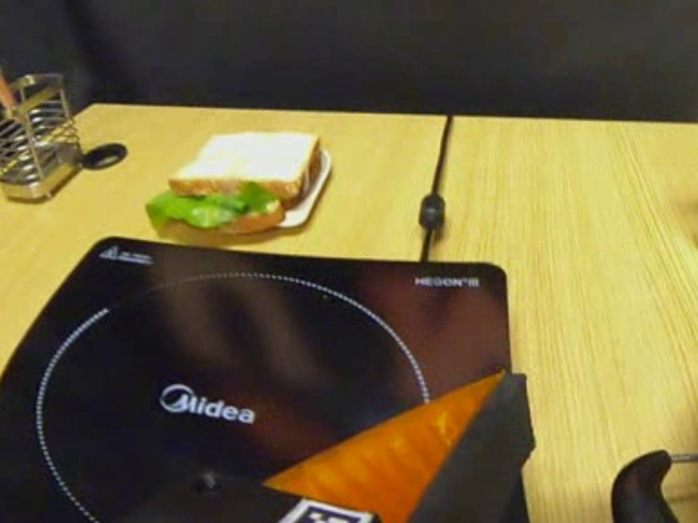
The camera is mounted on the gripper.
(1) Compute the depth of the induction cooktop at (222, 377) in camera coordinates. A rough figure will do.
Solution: Looks like 29 centimeters.
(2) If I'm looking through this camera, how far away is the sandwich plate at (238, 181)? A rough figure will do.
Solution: Close to 47 centimeters.
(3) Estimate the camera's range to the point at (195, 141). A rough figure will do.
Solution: Roughly 63 centimeters from the viewpoint.
